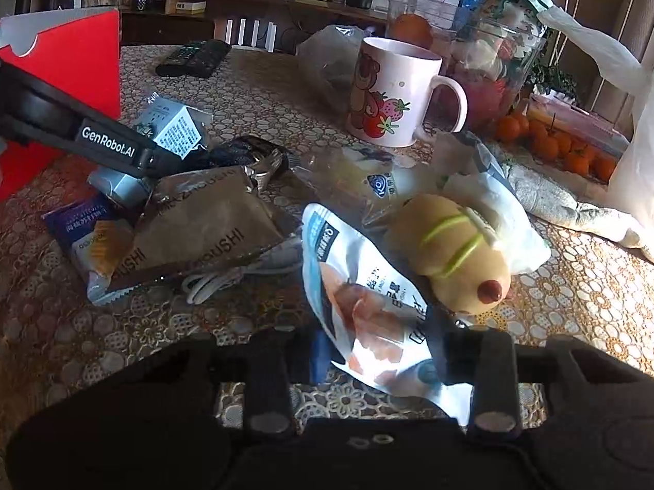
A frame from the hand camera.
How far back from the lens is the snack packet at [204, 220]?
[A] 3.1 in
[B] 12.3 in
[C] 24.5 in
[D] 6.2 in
D
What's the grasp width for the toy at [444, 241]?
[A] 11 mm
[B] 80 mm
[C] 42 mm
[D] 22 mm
C
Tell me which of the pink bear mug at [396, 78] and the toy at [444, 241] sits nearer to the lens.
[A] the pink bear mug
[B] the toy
B
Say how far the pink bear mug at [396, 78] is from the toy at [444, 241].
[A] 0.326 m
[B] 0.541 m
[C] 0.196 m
C
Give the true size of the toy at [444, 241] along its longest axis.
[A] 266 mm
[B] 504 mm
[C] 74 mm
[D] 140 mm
C
